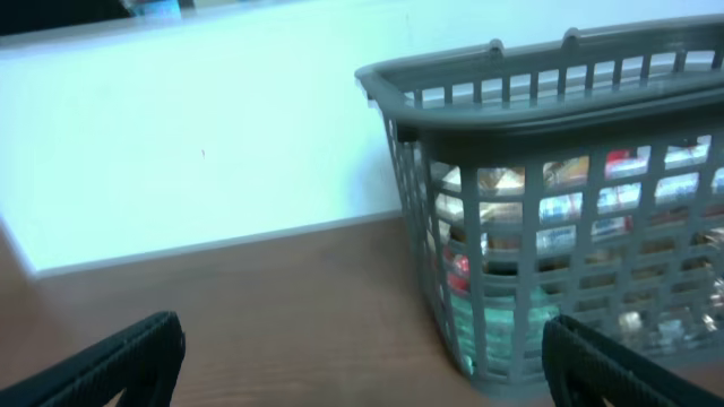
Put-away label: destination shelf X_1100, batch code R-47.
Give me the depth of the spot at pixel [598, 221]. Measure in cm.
22.4 centimetres
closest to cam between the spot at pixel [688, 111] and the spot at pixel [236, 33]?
The spot at pixel [688, 111]
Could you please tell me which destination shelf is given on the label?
The destination shelf given on the label is X_1100.
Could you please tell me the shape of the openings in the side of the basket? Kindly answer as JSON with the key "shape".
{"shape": "rectangular"}
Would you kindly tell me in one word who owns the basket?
Unknown
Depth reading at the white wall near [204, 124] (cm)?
58.2 centimetres
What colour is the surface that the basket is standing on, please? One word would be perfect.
Brown
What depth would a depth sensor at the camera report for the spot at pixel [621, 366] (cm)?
6.7 centimetres
